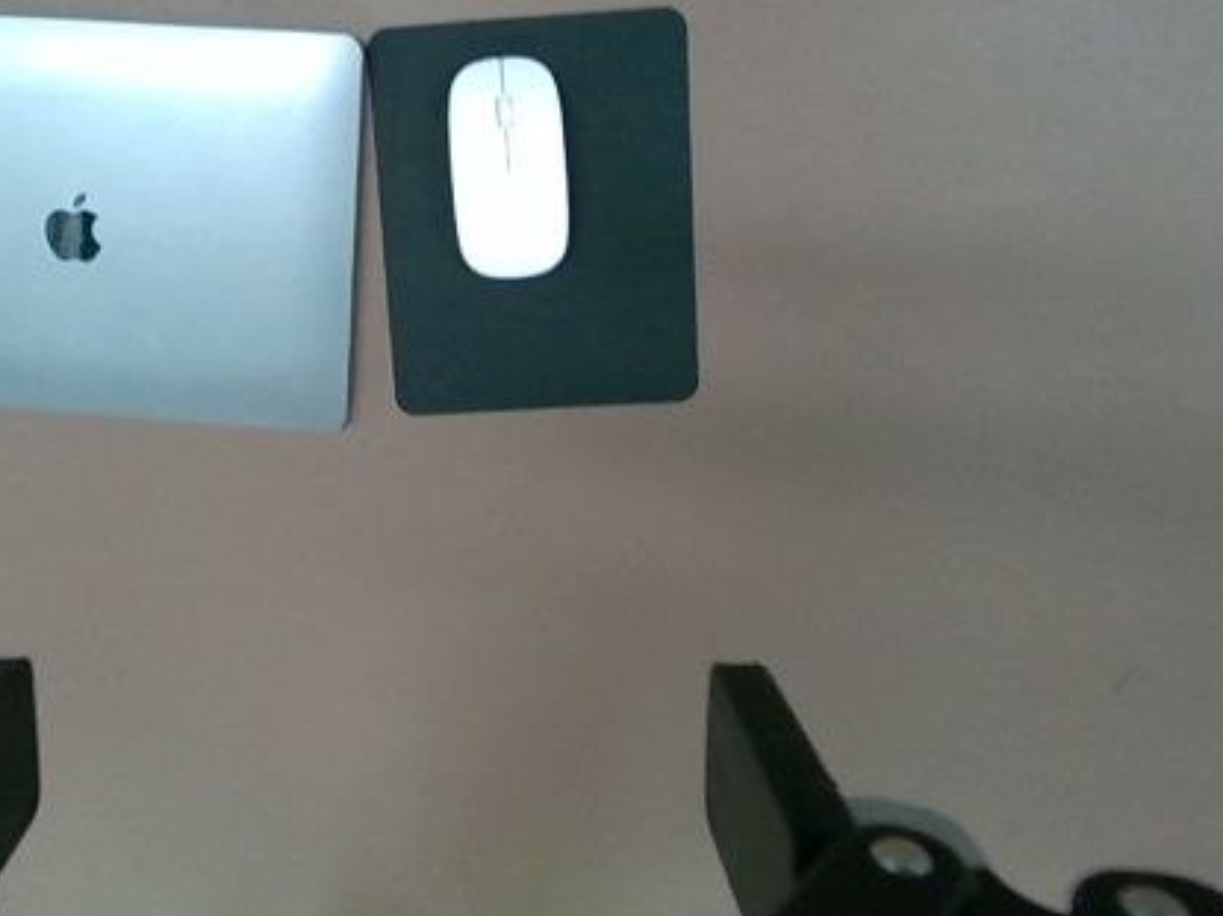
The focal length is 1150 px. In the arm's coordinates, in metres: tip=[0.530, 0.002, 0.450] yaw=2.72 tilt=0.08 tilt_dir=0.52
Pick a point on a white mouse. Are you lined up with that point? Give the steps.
White mouse: at (502, 101)
Going straight down, the gripper lands at: (463, 278)
Offset right in the picture ≈ 0.021 m
Offset up in the picture ≈ 0.093 m
Picture right, in the arm's axes = (cos(yaw), sin(yaw)) = (cos(2.72), sin(2.72)) = (-0.912, 0.409)
Picture up, in the arm's axes = (-sin(yaw), cos(yaw)) = (-0.409, -0.912)
Move = offset right * picture right + offset up * picture up = 0.021 * (-0.912, 0.409) + 0.093 * (-0.409, -0.912) = (-0.057, -0.076) m
Target = tip + move = (0.530, 0.002) + (-0.057, -0.076) = (0.473, -0.074) m
Length of the move = sqrt((-0.057)^2 + (-0.076)^2) = 0.095 m
Lined up (within 0.02 m)? 0.095 >= 0.02, so no
